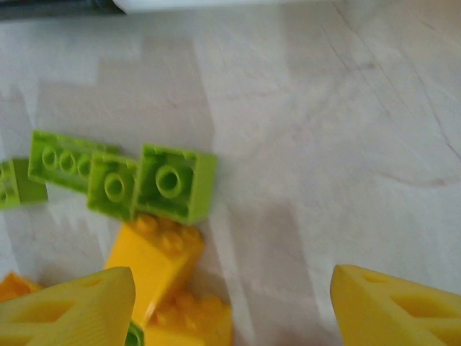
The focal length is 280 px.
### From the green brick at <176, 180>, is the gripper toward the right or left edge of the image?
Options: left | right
right

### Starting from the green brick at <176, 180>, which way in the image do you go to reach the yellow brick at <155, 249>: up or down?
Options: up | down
down

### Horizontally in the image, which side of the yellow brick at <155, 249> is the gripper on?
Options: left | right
right

